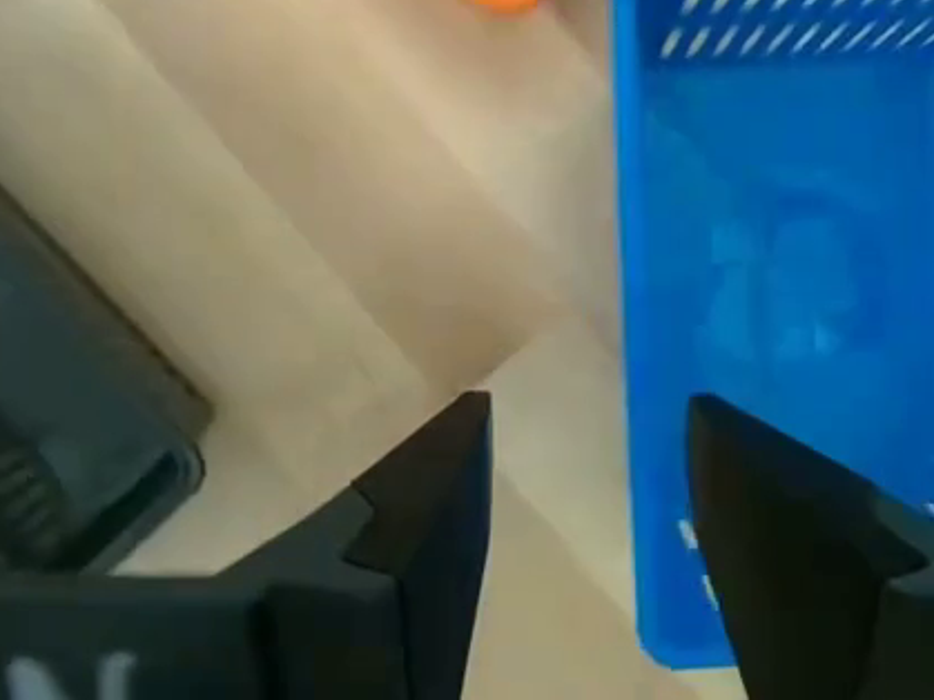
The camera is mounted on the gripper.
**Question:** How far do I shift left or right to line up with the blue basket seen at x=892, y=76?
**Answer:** Right by 9.0 cm

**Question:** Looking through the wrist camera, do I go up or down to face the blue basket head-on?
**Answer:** Up

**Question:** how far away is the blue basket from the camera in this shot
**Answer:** Approximately 19.7 cm

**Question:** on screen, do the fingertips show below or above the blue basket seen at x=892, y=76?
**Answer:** Below

